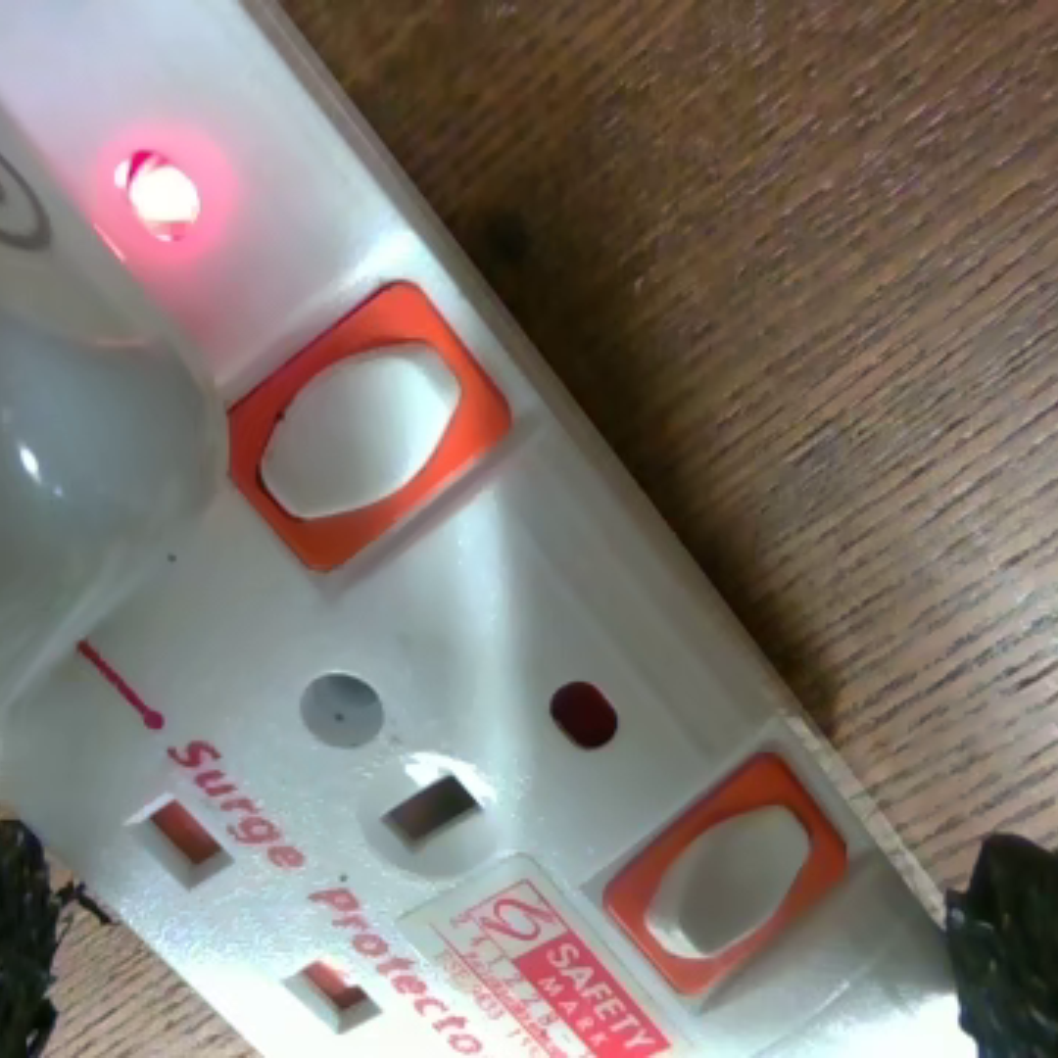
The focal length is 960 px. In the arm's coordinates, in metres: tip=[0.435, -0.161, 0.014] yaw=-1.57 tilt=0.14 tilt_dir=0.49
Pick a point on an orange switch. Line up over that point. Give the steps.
Orange switch: pixel (745, 862)
Where the gripper would land: (509, 876)
Gap right in the image ≈ 0.022 m
Gap up in the image ≈ 0.005 m
Image right, in the arm's axes = (cos(yaw), sin(yaw)) = (cos(-1.57), sin(-1.57)) = (0.001, -1.000)
Image up, in the arm's axes = (-sin(yaw), cos(yaw)) = (1.000, 0.001)
Move = gap right × image right + gap up × image up = 0.022 × (0.001, -1.000) + 0.005 × (1.000, 0.001) = (0.005, -0.022) m
New position = tip + move = (0.435, -0.161) + (0.005, -0.022) = (0.440, -0.183) m
Distance to move = √(0.005² + (-0.022)²) = 0.023 m
Lined up already (within 0.02 m)? 0.023 ≥ 0.02, so no
